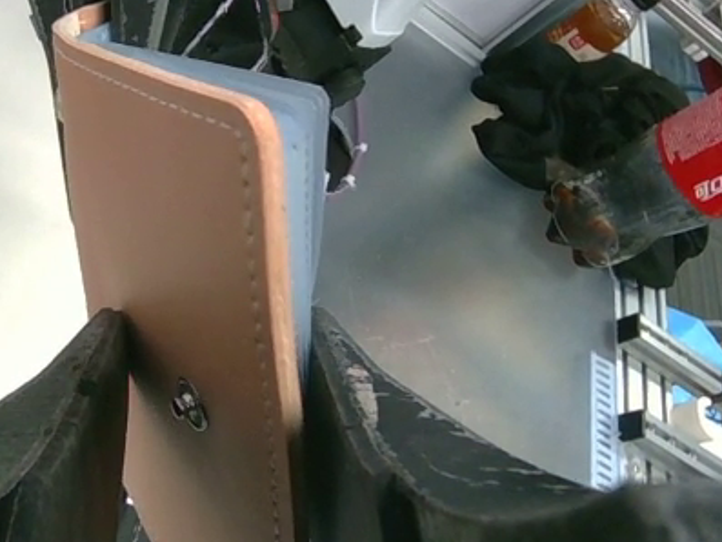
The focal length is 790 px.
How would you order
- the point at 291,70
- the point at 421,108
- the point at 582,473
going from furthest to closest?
the point at 421,108, the point at 582,473, the point at 291,70

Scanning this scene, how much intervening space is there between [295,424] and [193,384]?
24 millimetres

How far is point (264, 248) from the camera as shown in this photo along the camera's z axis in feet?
0.336

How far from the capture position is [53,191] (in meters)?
0.526

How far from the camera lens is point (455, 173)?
83.2 centimetres

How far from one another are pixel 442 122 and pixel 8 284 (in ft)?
1.680

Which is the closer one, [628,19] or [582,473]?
[582,473]

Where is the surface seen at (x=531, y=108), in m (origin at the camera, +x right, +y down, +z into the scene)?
(0.177, -0.174, 0.867)

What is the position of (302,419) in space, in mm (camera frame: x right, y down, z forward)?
(-9, 22, 121)

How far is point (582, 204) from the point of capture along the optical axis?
0.882 meters

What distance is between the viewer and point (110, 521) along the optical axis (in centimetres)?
11.0

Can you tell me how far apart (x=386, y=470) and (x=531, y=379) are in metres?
0.723

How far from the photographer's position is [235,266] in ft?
0.356

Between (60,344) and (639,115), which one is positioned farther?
(639,115)

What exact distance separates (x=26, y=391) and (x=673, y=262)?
944 mm

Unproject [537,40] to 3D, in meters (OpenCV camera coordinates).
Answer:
(0.192, -0.258, 0.908)

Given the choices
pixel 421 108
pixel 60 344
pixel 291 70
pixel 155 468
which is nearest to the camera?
pixel 155 468

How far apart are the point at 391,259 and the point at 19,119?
0.346 m

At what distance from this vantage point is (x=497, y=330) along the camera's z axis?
30.61 inches

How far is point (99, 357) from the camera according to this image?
110 mm

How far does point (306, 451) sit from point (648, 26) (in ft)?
4.478

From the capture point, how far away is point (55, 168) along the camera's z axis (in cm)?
53.4

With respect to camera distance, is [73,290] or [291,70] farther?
[291,70]
